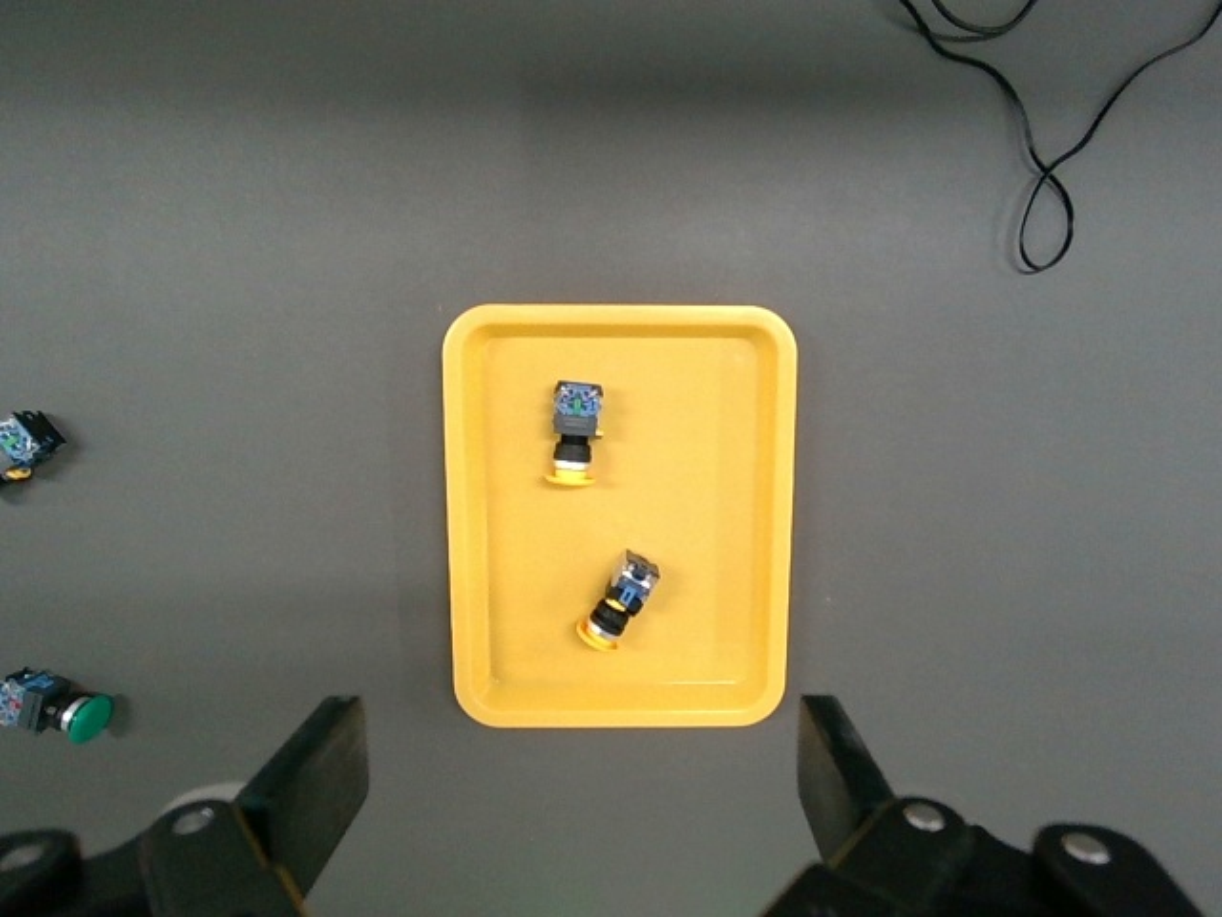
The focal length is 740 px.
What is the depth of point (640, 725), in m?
0.596
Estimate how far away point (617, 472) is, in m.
0.593
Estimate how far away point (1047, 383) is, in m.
0.589
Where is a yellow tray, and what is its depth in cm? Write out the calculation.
Location: (694, 453)
Edges: (619, 306), (619, 725)
Size in pixels = 725 - 306 = 419 px
Actual size: about 33.0 cm
Distance = focal length * actual size / size in pixels = 740 * 33.0 / 419 = 58.3 cm
